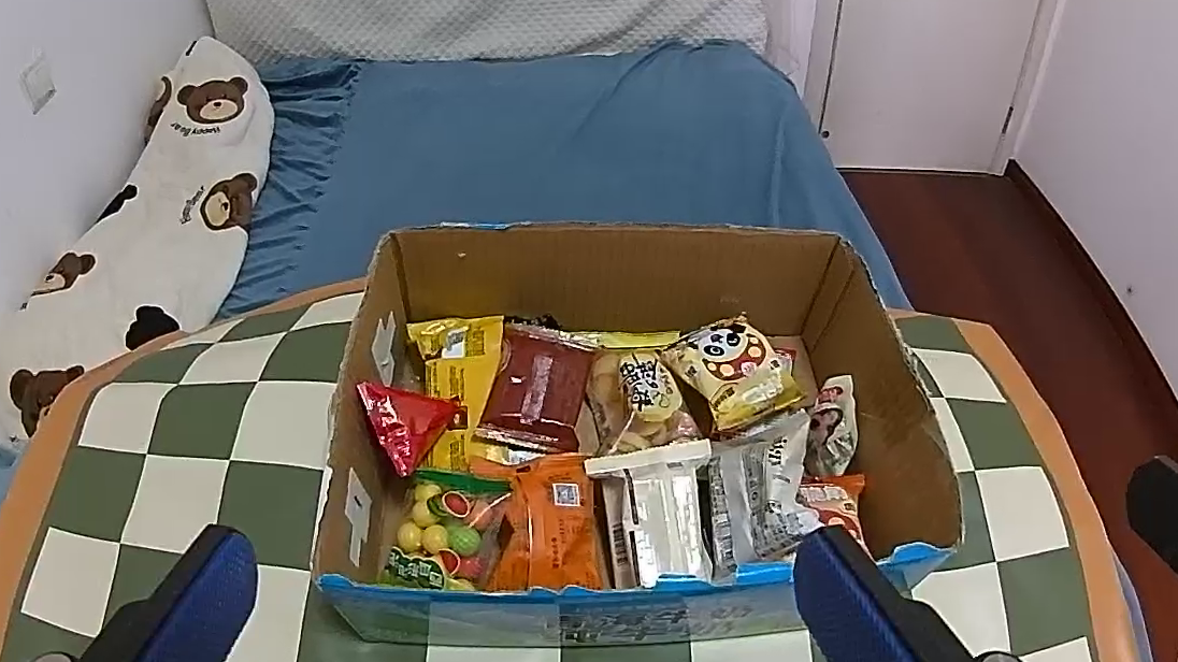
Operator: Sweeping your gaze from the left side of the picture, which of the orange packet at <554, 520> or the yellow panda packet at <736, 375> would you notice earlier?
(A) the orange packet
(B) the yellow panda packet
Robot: (A) the orange packet
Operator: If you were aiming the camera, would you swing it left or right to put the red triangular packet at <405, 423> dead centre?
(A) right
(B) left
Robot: (B) left
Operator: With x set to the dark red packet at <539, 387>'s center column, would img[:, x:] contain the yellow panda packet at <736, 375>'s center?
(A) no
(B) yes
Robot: (B) yes
